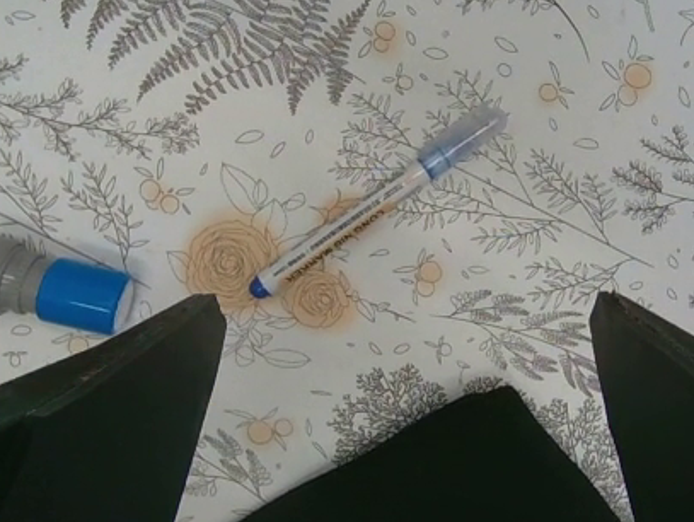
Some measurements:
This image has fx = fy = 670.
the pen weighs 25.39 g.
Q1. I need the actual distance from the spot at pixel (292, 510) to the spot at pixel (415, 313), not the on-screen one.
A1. 11 cm

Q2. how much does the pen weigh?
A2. 25.39 g

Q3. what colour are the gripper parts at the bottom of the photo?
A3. they are black.

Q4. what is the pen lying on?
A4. the pen is lying on a pale surface printed with flowers and leaves.

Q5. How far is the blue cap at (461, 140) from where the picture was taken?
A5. 29 cm

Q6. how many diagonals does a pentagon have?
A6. a pentagon has five diagonals.

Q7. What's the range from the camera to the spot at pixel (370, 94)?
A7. 29 cm

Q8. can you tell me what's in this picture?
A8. a slim pen lies on a botanical-patterned surface, with a cylindrical object at the left edge and dark gripper parts along the bottom.

